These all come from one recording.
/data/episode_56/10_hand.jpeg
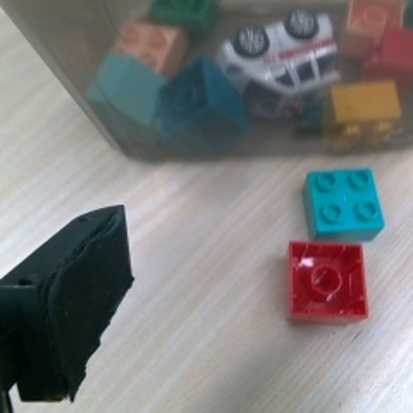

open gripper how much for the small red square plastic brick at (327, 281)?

0.032m.

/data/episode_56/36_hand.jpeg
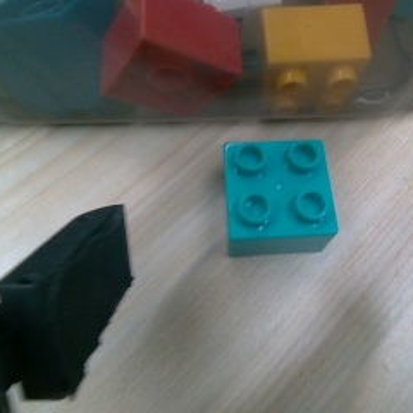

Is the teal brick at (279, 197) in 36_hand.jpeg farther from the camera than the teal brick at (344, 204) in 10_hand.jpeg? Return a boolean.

False

